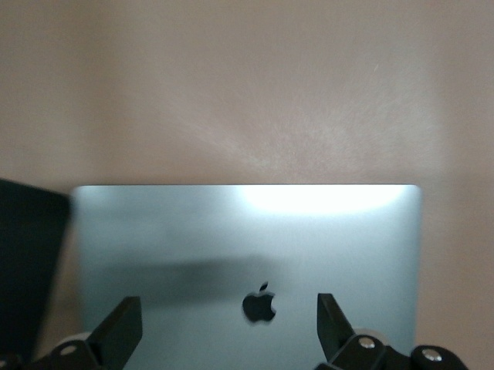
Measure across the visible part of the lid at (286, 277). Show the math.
Physical size: about 31.6 cm
Endpoints: (79, 277), (417, 277)
Size in the image = 417 - 79 = 338 px
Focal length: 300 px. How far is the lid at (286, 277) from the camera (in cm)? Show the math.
Distance = focal length * physical size / size in the image = 300 * 31.6 / 338 = 28.0 cm
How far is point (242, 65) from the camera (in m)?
0.262
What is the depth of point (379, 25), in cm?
27.0
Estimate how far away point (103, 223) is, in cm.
25.6
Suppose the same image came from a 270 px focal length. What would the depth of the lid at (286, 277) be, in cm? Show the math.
Distance = focal length * physical size / size in the image = 270 * 31.6 / 338 = 25.2 cm
